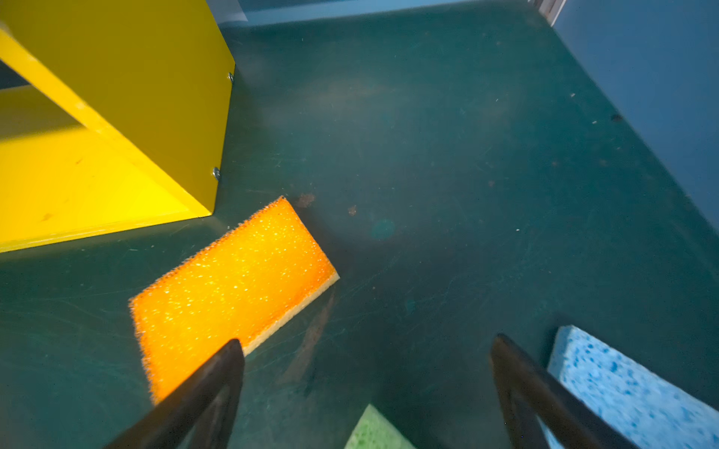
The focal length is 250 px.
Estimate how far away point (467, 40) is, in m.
0.305
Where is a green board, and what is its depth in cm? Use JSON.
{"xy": [498, 212], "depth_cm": 19.8}
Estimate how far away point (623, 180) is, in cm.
20.6
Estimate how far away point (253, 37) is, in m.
0.330
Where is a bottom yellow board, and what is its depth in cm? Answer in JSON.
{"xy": [76, 192], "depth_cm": 21.4}
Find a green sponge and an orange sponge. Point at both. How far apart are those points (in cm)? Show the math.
Green sponge: pixel (375, 434), depth ≈ 13.9 cm
Orange sponge: pixel (245, 284), depth ≈ 16.1 cm
Gap in the image plane ≈ 10.8 cm
Depth gap = 16.1 - 13.9 = 2.2 cm
Straight-line distance = sqrt(gap in the image plane^2 + depth gap^2) = sqrt(10.8^2 + 2.2^2) = 11.0 cm
